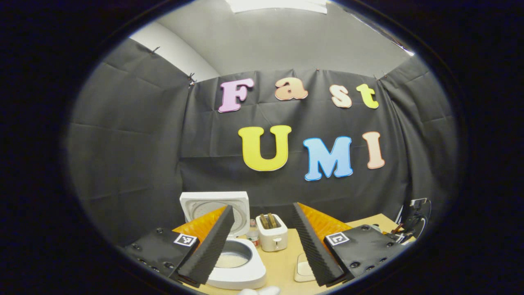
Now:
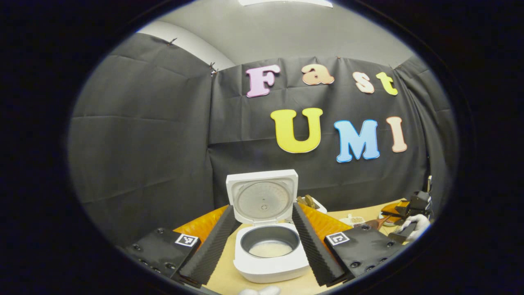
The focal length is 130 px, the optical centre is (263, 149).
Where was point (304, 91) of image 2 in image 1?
[275, 106]
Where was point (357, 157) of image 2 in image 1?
[328, 175]
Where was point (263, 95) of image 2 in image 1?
[234, 110]
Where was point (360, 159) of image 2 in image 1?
[331, 177]
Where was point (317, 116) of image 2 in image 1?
[286, 133]
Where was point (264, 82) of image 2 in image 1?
[236, 96]
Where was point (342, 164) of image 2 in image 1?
[311, 182]
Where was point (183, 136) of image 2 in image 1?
[155, 149]
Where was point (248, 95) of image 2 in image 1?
[219, 110]
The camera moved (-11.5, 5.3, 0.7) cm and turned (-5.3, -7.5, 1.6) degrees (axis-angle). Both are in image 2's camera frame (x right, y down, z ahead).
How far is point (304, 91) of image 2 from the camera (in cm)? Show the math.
Match in image 1: (275, 106)
Lens distortion: too large to triangulate
Estimated depth: about 86.4 cm
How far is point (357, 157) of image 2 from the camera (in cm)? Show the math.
Match in image 1: (328, 175)
Lens distortion: too large to triangulate
Estimated depth: about 75.6 cm
